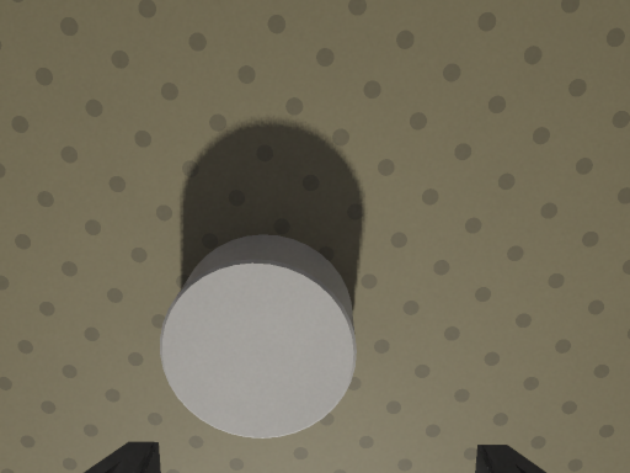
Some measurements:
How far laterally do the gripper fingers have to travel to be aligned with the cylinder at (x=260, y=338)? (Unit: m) left 0.014
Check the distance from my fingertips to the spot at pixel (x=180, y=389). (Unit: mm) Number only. 74
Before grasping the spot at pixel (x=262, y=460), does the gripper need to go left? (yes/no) Yes.
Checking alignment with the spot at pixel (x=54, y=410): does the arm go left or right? left
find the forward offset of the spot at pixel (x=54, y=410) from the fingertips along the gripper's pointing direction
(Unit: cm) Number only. 8.4
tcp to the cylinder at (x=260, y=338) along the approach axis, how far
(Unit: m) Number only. 0.060
